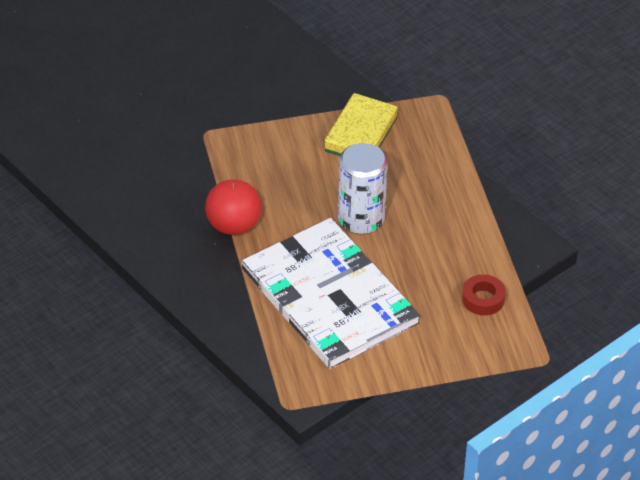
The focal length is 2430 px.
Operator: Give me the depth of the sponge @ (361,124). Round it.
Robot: It's roughly 12 ft from the lens.
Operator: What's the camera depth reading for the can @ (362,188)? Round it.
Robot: I'd estimate 11 ft.
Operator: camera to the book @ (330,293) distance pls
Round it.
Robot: The depth is 11 ft.
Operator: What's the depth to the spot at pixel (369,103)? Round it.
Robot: Its depth is about 12 ft.
